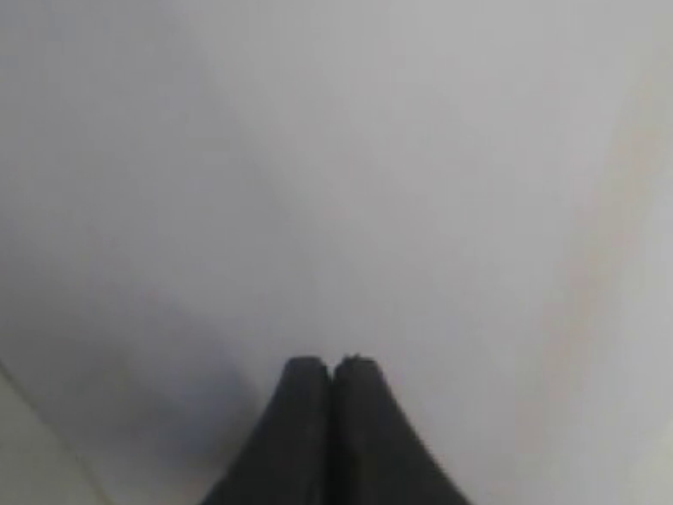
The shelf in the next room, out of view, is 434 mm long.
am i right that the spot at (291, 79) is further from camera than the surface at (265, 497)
Yes
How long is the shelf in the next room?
434 mm
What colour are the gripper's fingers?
Dark grey or black
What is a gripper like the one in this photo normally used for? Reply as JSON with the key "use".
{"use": "grasping and holding objects"}
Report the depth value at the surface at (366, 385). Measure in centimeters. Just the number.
10.7
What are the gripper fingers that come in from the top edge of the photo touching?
They come in from the bottom edge, not the top.
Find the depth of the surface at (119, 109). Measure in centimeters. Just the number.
10.9
